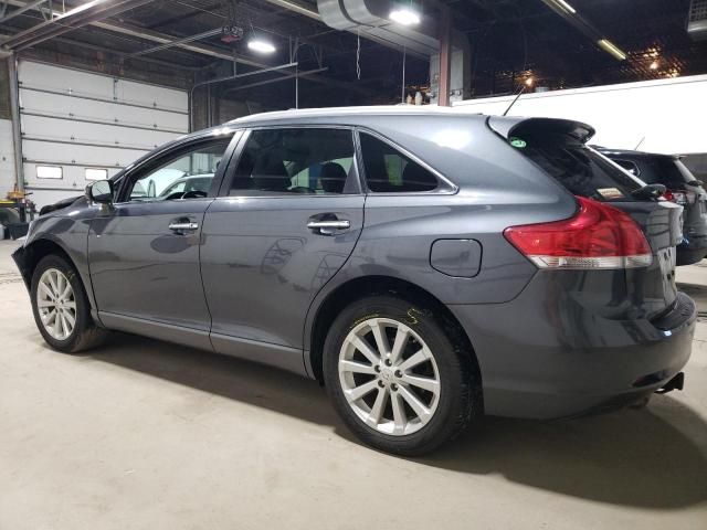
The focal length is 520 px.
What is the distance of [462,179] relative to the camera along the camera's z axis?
197 centimetres

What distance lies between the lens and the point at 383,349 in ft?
6.88

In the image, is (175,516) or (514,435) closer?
(175,516)

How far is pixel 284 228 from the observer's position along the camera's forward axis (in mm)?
2305

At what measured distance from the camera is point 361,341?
2148 mm

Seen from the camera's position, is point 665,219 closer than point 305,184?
Yes

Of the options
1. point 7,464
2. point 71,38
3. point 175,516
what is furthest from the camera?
point 71,38

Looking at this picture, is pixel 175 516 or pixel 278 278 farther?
pixel 278 278

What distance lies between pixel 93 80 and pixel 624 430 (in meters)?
15.0

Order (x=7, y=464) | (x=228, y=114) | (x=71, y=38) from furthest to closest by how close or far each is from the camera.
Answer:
(x=228, y=114) > (x=71, y=38) > (x=7, y=464)

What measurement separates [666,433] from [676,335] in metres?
0.77

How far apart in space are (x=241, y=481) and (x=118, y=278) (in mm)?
1603

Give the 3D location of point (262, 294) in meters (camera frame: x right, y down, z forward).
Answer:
(-0.42, 0.14, 2.39)

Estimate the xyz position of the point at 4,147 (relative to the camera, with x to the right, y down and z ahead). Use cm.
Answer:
(-847, -286, 1259)

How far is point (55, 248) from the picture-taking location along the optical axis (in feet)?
11.3

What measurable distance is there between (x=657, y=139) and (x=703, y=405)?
21.9ft

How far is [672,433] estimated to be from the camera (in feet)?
7.80

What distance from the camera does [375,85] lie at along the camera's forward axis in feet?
57.9

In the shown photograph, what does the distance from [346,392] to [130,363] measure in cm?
174

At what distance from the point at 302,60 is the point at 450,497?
1453cm

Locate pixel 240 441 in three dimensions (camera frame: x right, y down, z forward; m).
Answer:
(-0.49, 0.77, 2.25)

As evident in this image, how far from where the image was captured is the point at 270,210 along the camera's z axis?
7.80 feet

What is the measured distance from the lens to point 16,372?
3086 millimetres
